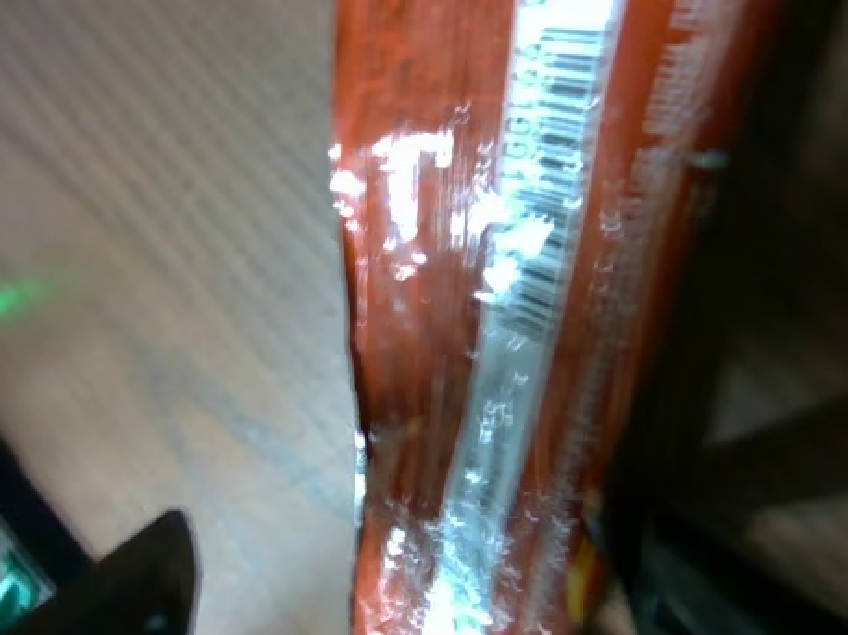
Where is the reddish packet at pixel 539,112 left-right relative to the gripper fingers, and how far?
0.013 m right.
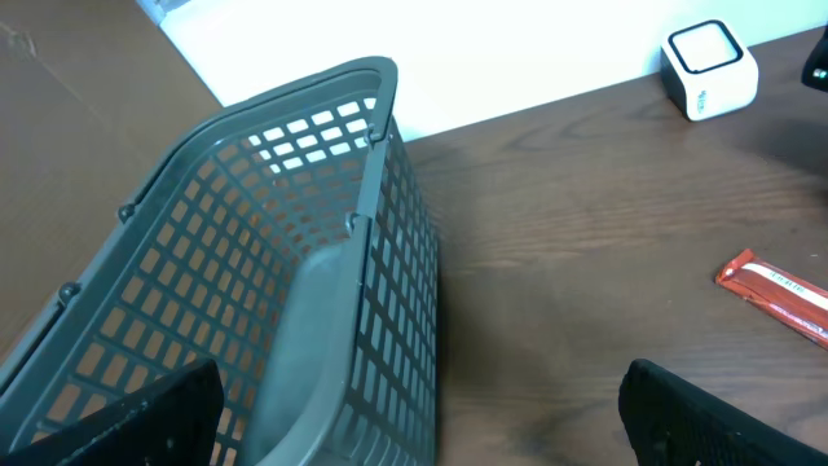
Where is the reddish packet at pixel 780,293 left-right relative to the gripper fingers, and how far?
0.340 m right.
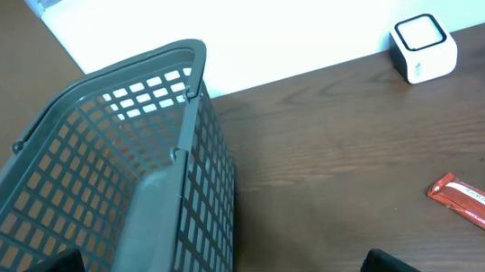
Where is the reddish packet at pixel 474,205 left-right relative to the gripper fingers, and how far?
0.340 m right.
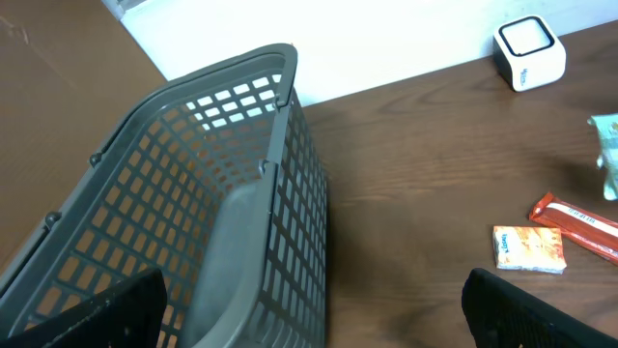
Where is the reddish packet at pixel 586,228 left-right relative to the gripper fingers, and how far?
0.341 m right.
